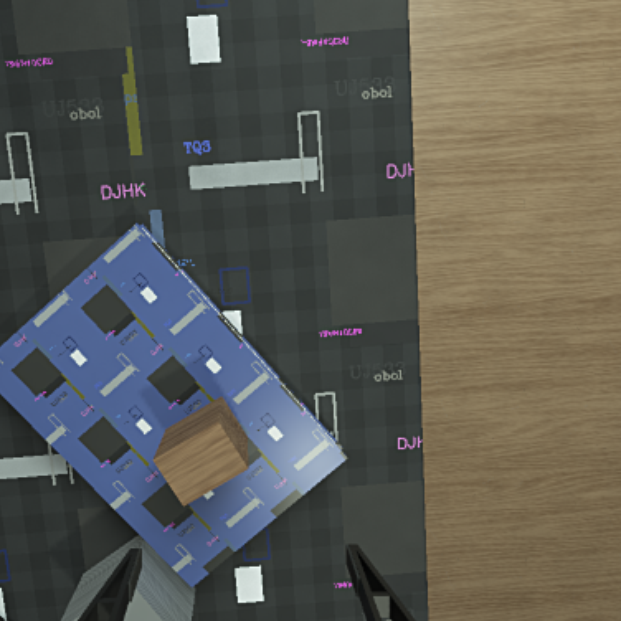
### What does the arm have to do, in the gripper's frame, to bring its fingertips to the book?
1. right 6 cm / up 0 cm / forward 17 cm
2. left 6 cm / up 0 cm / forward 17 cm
2

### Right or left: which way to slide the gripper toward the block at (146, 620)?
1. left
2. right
1

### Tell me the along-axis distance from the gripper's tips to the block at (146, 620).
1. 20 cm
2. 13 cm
2

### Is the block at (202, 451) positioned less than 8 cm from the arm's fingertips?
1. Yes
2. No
2

